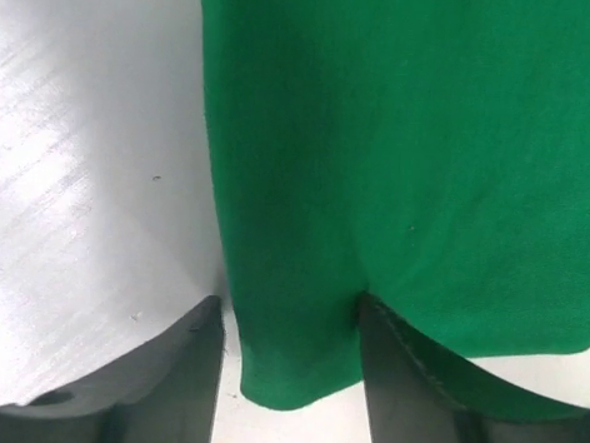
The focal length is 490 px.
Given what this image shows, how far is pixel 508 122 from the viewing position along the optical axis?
5.49 inches

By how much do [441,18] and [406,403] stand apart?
91mm

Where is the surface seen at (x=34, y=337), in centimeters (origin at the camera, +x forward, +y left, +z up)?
(13.7, 7.5, -3.3)

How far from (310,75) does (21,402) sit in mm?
128

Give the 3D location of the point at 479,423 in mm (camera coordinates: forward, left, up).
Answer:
(53, -21, -23)

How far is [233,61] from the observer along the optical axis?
0.114m

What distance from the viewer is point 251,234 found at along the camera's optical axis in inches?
5.25

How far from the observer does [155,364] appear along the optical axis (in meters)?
0.089

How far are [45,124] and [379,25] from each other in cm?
8.2

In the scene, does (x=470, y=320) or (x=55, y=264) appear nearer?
(x=55, y=264)

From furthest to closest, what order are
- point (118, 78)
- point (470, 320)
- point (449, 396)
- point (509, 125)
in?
1. point (470, 320)
2. point (509, 125)
3. point (118, 78)
4. point (449, 396)

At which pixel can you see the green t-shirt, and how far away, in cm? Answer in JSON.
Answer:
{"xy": [444, 128], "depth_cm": 13.5}

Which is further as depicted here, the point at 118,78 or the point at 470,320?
the point at 470,320

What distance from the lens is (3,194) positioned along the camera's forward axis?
0.119 metres

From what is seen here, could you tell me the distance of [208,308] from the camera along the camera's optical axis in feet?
0.422

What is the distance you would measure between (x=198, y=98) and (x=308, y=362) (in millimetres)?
86

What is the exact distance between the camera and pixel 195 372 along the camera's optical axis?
106mm

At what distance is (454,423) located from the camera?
6.1cm
